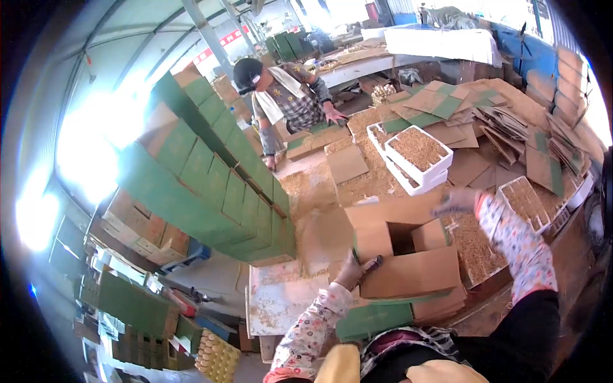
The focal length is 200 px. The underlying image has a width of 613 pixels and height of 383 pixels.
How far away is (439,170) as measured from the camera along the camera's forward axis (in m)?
0.65

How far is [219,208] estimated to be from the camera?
0.55 meters

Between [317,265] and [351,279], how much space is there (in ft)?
1.33

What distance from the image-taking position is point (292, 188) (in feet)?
3.78

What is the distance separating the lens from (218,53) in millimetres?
1074

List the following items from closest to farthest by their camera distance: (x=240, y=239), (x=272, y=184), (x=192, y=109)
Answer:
(x=192, y=109)
(x=240, y=239)
(x=272, y=184)

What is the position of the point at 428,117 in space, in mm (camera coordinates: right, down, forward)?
(535, -385, 819)

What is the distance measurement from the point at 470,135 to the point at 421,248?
0.67m

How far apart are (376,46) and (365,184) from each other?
3397 mm

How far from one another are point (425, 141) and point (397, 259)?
20.35 inches

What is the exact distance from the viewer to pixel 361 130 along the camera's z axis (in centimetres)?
115.7

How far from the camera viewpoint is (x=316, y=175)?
1145mm

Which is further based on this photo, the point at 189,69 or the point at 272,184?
the point at 272,184

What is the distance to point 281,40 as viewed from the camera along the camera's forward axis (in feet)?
12.85

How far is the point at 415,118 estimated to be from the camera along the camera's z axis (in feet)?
2.75

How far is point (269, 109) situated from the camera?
1.18m

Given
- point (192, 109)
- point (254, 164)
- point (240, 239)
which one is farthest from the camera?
point (254, 164)

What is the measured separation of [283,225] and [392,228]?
542 mm

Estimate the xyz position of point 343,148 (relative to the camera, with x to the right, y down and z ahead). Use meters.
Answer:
(0.132, -0.266, 1.101)

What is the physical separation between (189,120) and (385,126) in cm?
88.1

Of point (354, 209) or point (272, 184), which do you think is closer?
point (354, 209)

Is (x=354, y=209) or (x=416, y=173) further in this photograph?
(x=416, y=173)

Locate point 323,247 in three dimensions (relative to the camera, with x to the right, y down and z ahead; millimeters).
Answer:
(14, 233, 846)
